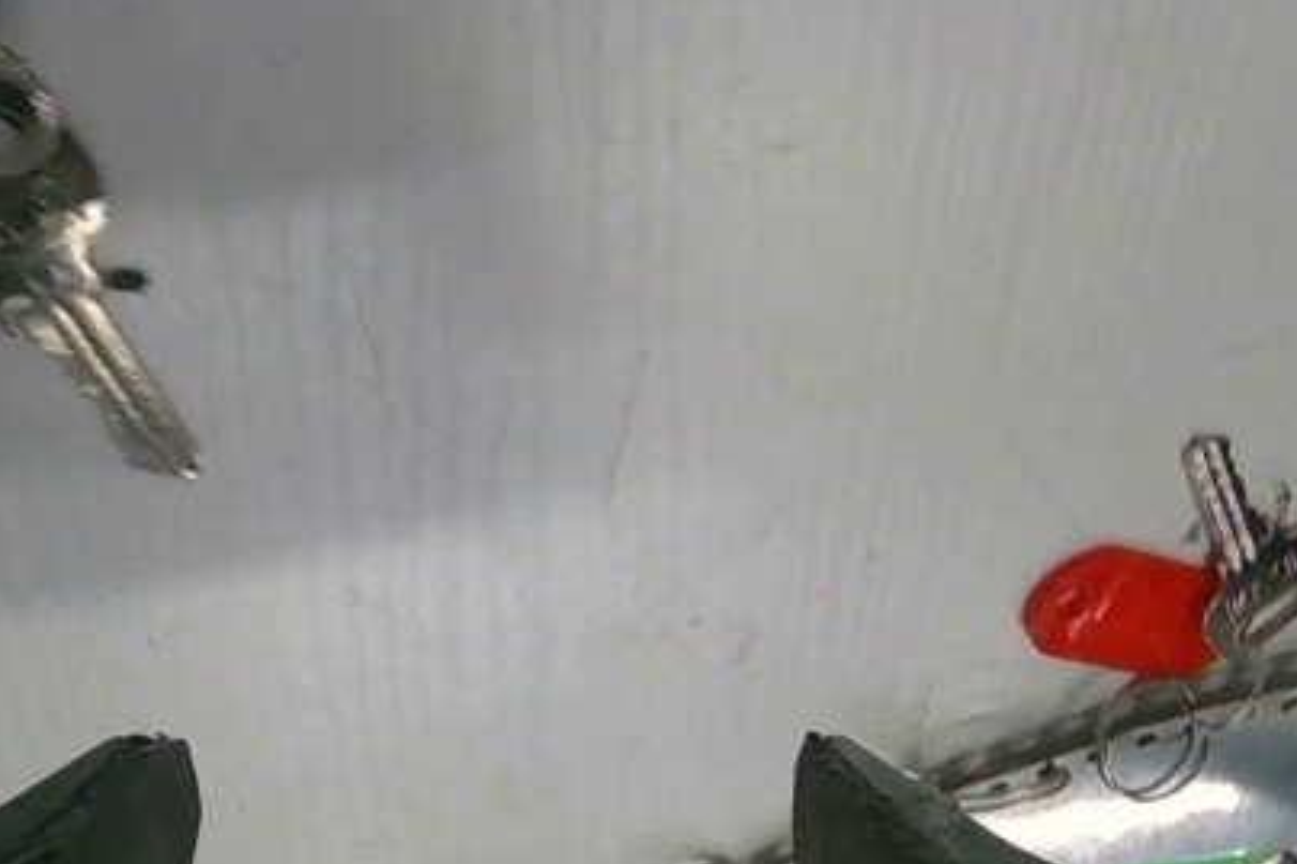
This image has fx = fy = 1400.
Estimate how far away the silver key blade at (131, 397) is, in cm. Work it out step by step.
True size ≈ 2.9 cm
Opposite edges: (34, 293), (198, 469)
Size in the image = sqrt((198 - 34)^2 + (469 - 293)^2) = 241 px
Distance from the camera = focal length * true size / size in the image = 1400 * 2.9 / 241 = 16.8 cm
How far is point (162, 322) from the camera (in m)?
0.157
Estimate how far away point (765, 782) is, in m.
0.244
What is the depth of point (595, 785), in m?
0.232
